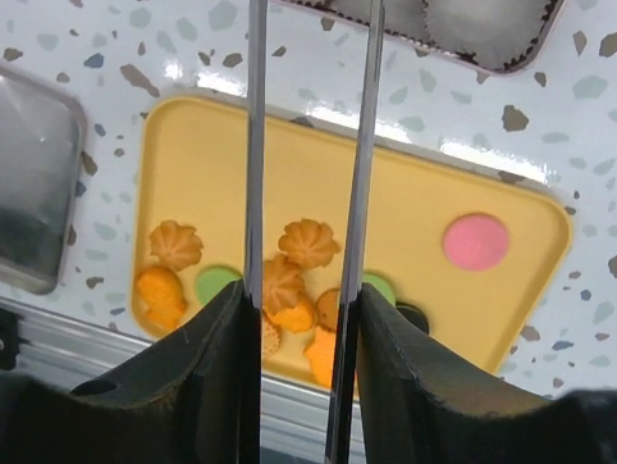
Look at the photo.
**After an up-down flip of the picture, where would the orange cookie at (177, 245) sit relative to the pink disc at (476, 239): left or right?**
left

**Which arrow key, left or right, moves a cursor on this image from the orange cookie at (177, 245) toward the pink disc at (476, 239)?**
right

